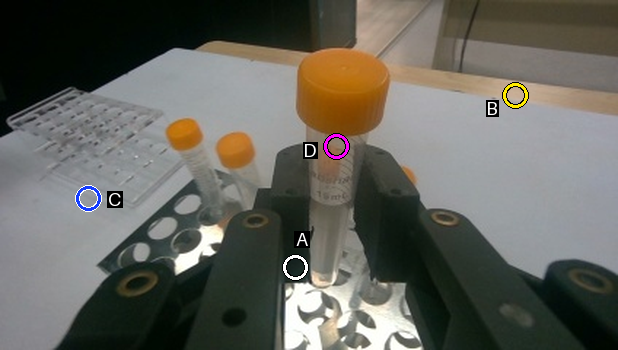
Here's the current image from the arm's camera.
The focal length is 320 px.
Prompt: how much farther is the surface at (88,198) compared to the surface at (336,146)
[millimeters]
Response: About 272 millimetres.

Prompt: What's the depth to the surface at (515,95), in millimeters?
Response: The surface at (515,95) sits about 459 millimetres away.

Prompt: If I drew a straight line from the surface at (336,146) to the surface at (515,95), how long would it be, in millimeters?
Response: I get 498 millimetres.

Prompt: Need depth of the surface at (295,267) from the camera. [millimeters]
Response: About 80 millimetres.

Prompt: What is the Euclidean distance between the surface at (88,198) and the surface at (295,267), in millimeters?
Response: Somewhere around 355 millimetres.

